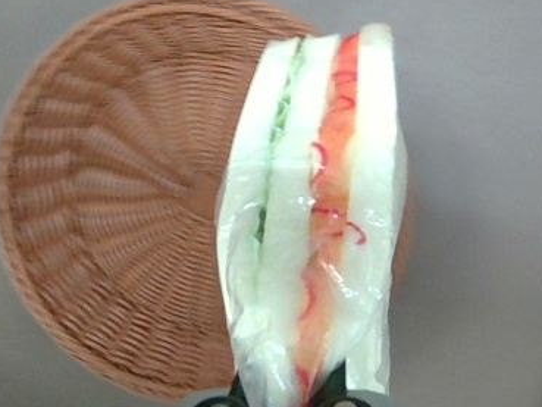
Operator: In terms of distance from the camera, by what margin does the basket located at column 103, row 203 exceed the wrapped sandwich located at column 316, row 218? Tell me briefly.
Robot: Around 31.7 centimetres deeper.
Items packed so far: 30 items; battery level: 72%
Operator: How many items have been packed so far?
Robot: 30 items
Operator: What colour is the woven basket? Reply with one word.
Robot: Brown
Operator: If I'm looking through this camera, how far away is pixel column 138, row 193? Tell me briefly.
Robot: Looks like 45.3 centimetres.
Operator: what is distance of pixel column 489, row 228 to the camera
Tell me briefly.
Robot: About 42.7 centimetres.
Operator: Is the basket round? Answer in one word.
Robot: Yes
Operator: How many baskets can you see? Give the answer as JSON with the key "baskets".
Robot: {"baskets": 1}
